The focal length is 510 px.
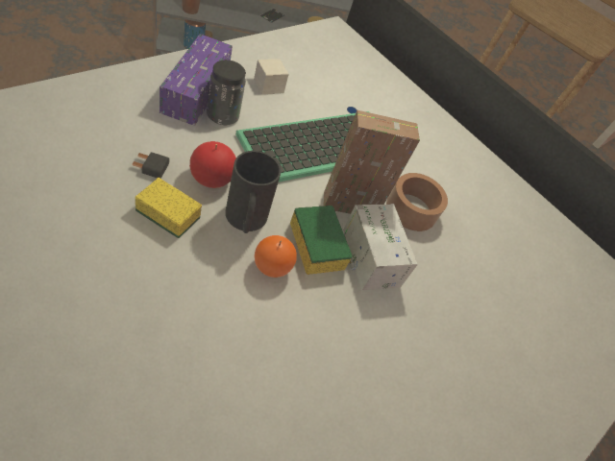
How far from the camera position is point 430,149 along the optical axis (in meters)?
1.06

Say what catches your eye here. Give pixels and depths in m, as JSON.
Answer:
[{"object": "box", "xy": [191, 80], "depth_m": 0.913}, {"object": "sponge", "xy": [320, 239], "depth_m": 0.792}, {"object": "mug", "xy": [251, 192], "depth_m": 0.743}]

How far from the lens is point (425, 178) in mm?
928

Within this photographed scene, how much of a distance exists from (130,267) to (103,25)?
5.666 ft

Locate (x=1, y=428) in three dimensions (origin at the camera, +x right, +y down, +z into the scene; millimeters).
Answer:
(-345, 223, 569)

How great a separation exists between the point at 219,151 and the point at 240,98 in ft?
0.51

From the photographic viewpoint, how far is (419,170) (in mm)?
1011

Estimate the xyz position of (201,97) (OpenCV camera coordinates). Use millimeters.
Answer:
(-191, -239, 907)

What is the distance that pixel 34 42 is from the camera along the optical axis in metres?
1.92

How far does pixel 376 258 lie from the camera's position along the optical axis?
2.482 feet

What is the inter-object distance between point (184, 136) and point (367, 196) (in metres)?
0.34

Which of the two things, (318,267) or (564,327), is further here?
(564,327)

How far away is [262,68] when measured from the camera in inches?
39.59

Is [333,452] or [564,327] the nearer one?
[333,452]

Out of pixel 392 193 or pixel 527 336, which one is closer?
pixel 527 336

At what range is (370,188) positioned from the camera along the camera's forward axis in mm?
841

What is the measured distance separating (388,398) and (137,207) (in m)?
0.47

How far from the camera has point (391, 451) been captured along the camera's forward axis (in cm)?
65.9
